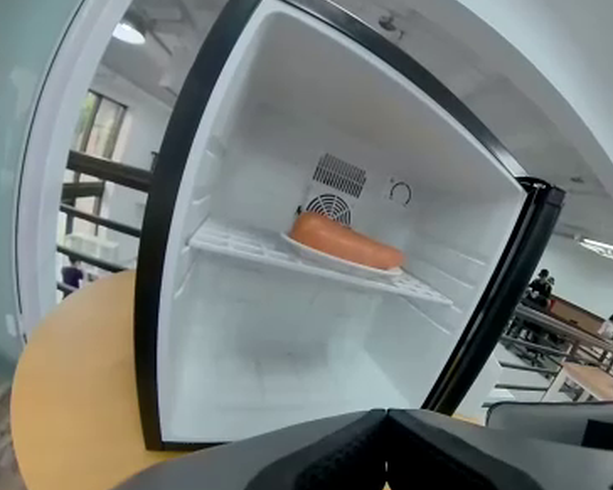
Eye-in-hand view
Of point x=367, y=138 and point x=157, y=292, the more distant from the viewpoint is point x=367, y=138.
Relative to the camera, point x=233, y=430 sits at a depth of 26.5 centimetres.
The z-distance from the camera to point x=191, y=115 is 17.9 centimetres.
The vector from point x=170, y=406 to point x=367, y=138 has a length of 44.4 centimetres.
The distance between the lens and point x=391, y=51 is 19.0 centimetres.
Looking through the camera, point x=170, y=406 is about 24.4 centimetres away.
Relative to the camera, point x=425, y=308 sits at a depth of 39.1 centimetres.
Taking depth into account, point x=157, y=292 and point x=425, y=308 are 38.0 centimetres apart.
